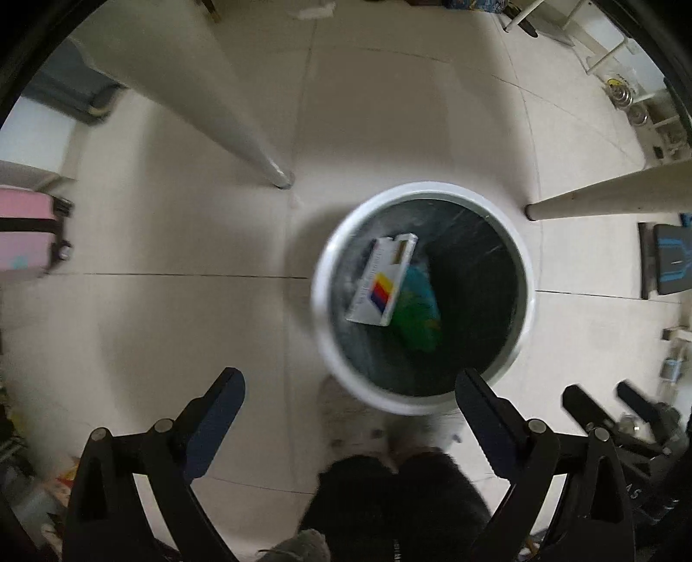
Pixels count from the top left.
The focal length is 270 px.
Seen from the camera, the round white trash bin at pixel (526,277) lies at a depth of 251mm.
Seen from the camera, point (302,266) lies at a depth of 540mm.
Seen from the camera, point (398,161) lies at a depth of 513mm.
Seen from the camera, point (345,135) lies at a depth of 506mm.
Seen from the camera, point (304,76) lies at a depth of 483mm.
